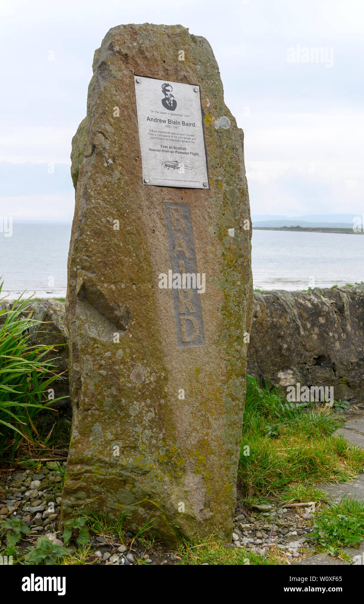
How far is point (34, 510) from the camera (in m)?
3.068
